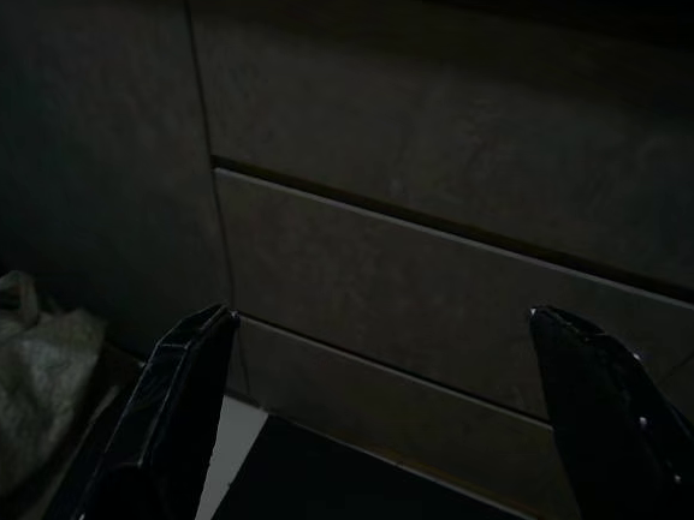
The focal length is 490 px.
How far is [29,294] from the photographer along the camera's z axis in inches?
27.98

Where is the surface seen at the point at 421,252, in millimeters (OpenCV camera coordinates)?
(69, -7, 459)

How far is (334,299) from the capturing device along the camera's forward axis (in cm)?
56.6

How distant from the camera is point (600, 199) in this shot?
35.0 cm

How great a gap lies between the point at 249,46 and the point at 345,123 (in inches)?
3.83

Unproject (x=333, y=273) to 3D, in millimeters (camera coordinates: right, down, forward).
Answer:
(-14, 14, 534)

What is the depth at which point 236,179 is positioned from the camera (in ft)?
1.66

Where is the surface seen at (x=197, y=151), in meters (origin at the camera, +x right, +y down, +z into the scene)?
(-0.152, -0.111, 0.503)

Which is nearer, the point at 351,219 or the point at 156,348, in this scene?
the point at 156,348

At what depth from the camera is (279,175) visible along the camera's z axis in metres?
0.48

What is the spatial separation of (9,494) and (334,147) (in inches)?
19.70

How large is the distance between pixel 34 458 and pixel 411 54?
0.56 m

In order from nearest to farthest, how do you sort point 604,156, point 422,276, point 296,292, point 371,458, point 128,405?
point 128,405 < point 604,156 < point 422,276 < point 296,292 < point 371,458

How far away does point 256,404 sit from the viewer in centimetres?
89.5

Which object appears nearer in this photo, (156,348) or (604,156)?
(156,348)

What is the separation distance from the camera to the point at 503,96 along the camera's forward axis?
330mm

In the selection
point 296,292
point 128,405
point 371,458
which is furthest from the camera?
point 371,458

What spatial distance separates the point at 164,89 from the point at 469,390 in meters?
0.46

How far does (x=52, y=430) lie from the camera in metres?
0.55

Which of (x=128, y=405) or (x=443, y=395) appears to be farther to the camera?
(x=443, y=395)

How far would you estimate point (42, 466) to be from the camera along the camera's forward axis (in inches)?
21.36

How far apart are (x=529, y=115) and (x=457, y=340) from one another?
26.3cm

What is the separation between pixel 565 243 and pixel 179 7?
1.184 ft
